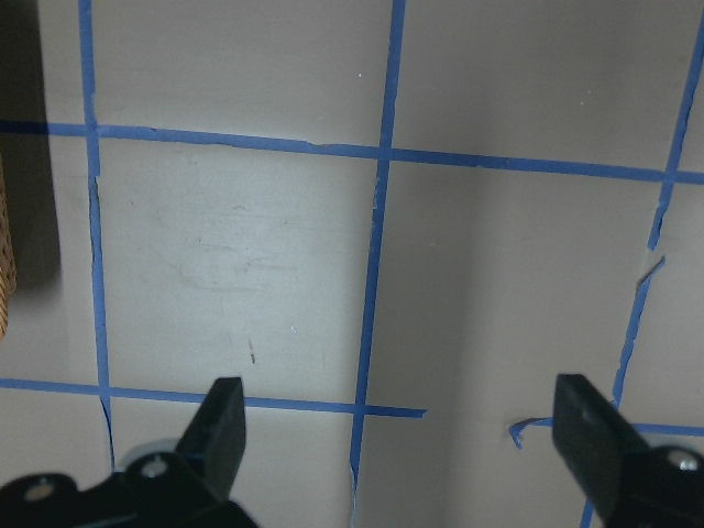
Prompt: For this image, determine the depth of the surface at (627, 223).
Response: 44.1 centimetres

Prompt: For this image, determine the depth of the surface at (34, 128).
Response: 42.1 centimetres

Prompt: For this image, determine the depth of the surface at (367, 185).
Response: 43.3 centimetres

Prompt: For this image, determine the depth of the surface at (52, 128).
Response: 42.1 centimetres

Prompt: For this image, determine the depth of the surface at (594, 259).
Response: 44.9 centimetres

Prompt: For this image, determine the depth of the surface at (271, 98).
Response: 41.5 centimetres

